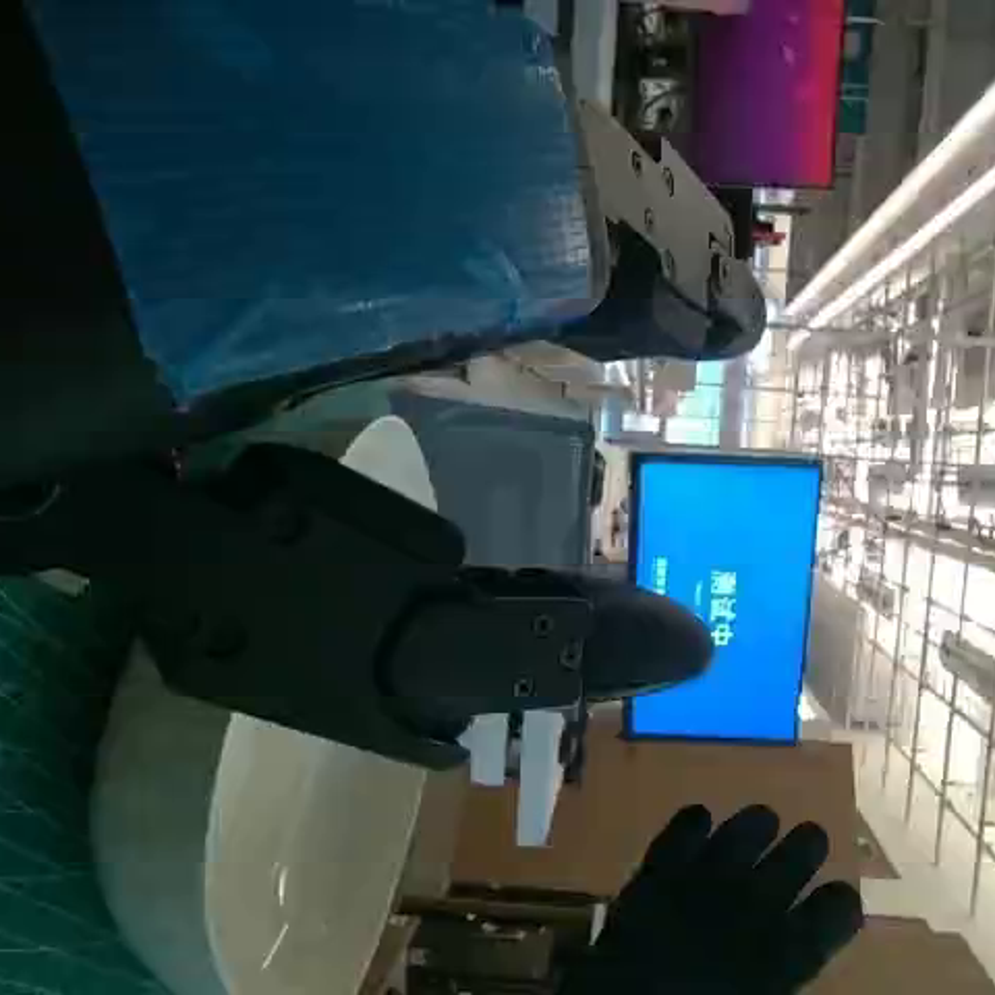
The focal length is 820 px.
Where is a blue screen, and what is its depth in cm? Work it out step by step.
Location: (722, 602)
Edges: (715, 741), (727, 453)
Size in the image = sqrt((727 - 715)^2 + (741 - 453)^2) = 288 px
True size ≈ 53.6 cm
Distance = focal length * true size / size in the image = 820 * 53.6 / 288 = 152.6 cm
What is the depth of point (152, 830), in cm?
21.2
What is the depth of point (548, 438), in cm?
116.7
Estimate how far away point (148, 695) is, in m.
0.223
